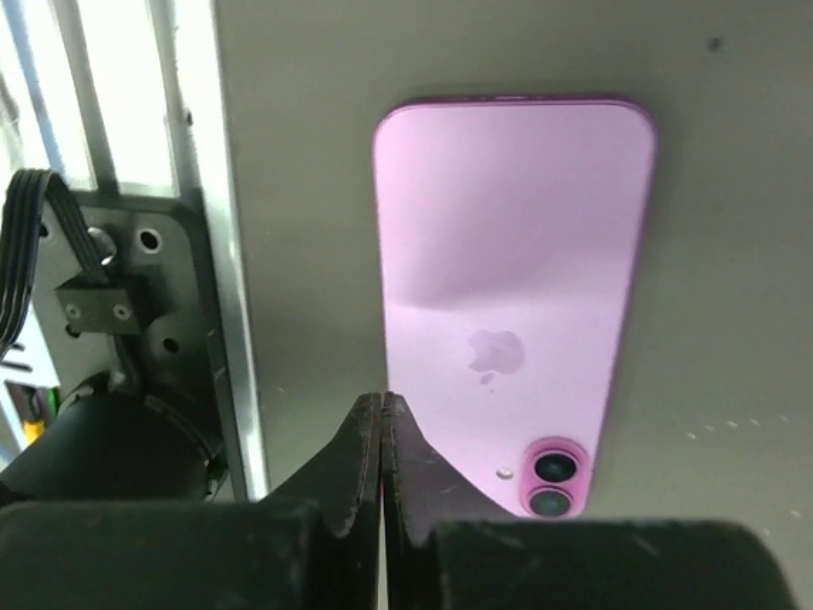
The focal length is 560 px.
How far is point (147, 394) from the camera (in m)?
0.207
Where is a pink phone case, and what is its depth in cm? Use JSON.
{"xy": [510, 198], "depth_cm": 14.7}
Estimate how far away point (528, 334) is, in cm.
16.7
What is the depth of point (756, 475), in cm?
18.3
